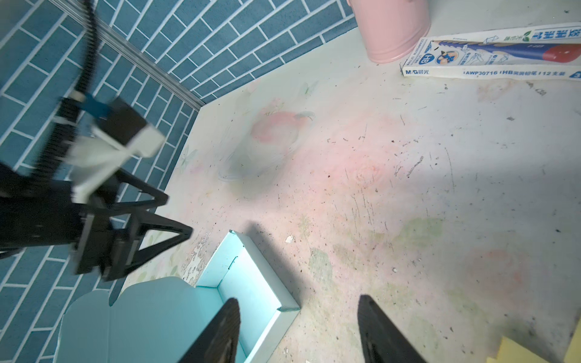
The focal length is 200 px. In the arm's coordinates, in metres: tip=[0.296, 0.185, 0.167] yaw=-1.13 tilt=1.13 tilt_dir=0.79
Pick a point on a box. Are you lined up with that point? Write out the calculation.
Box: at (533, 52)
Going straight down, the gripper lands at: (385, 315)
Error right in the picture ≈ 0.193 m
Error up in the picture ≈ 0.205 m
Picture right, in the arm's axes = (cos(yaw), sin(yaw)) = (cos(-1.13), sin(-1.13)) = (0.427, -0.904)
Picture up, in the arm's axes = (-sin(yaw), cos(yaw)) = (0.904, 0.427)
Move = error right × picture right + error up × picture up = 0.193 × (0.427, -0.904) + 0.205 × (0.904, 0.427) = (0.268, -0.087) m
Target = tip + move = (0.296, 0.185) + (0.268, -0.087) = (0.564, 0.098) m
Distance to move = √(0.268² + (-0.087)²) = 0.282 m
Lined up (within 0.02 m)? 0.282 ≥ 0.02, so no
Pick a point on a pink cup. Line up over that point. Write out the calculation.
Pink cup: at (392, 21)
Going straight down, the gripper lands at: (385, 315)
Error right in the picture ≈ 0.098 m
Error up in the picture ≈ 0.315 m
Picture right, in the arm's axes = (cos(yaw), sin(yaw)) = (cos(-1.13), sin(-1.13)) = (0.427, -0.904)
Picture up, in the arm's axes = (-sin(yaw), cos(yaw)) = (0.904, 0.427)
Move = error right × picture right + error up × picture up = 0.098 × (0.427, -0.904) + 0.315 × (0.904, 0.427) = (0.327, 0.046) m
Target = tip + move = (0.296, 0.185) + (0.327, 0.046) = (0.623, 0.231) m
Distance to move = √(0.327² + 0.046²) = 0.330 m
Lined up already (within 0.02 m)? 0.330 ≥ 0.02, so no
